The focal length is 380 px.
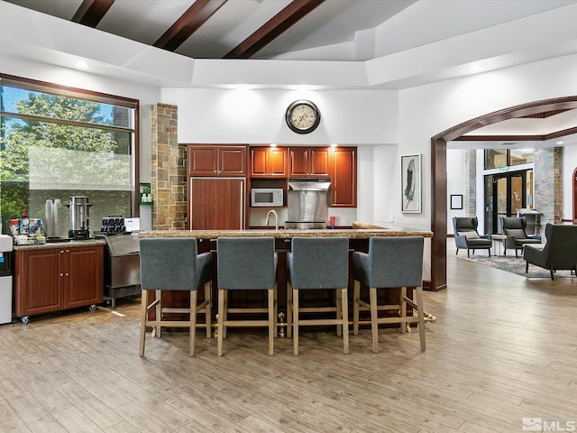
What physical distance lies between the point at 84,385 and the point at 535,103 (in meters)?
5.85

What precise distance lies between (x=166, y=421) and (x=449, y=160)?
15.3 metres

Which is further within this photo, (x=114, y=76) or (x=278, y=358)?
(x=114, y=76)

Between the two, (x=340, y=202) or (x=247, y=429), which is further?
(x=340, y=202)

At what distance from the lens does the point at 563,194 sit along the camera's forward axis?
980 cm

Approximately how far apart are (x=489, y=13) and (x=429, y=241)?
329cm

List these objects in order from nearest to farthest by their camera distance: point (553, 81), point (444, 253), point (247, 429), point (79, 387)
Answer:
point (247, 429), point (79, 387), point (553, 81), point (444, 253)

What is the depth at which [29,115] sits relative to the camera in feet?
16.1

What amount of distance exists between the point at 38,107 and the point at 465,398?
578cm

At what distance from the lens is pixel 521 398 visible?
252cm

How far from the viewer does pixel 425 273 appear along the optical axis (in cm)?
603

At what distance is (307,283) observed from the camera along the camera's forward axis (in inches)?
129

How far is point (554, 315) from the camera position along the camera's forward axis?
179 inches

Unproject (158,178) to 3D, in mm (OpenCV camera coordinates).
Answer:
(-2092, -615, 6070)

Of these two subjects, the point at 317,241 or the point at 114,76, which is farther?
the point at 114,76

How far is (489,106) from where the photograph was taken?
5.37 meters

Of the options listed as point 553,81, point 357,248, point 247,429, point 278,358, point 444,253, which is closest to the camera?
point 247,429

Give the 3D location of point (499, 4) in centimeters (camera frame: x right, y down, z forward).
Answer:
(276, -279, 496)

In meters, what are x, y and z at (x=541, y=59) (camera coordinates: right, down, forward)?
(3.27, -2.02, 4.89)

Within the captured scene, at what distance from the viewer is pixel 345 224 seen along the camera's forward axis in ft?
22.7

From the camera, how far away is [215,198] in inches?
249

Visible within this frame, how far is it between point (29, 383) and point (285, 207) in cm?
464

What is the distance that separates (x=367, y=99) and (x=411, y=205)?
1918 mm
